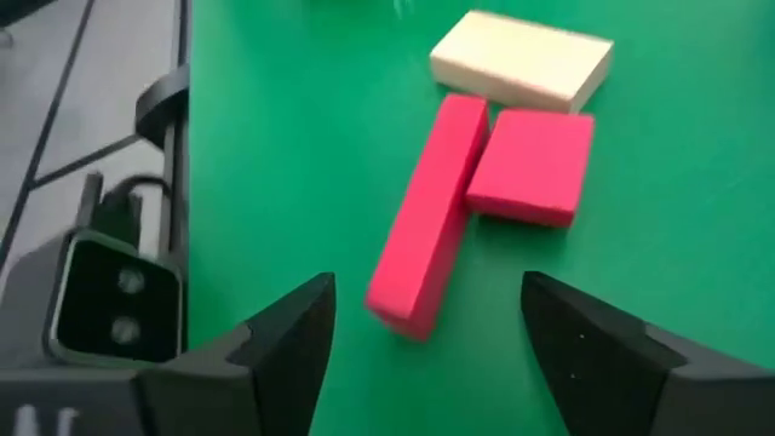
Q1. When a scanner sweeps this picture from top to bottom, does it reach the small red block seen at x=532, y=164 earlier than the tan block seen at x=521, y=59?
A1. No

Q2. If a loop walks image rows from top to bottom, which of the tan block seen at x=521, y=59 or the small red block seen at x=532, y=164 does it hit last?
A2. The small red block

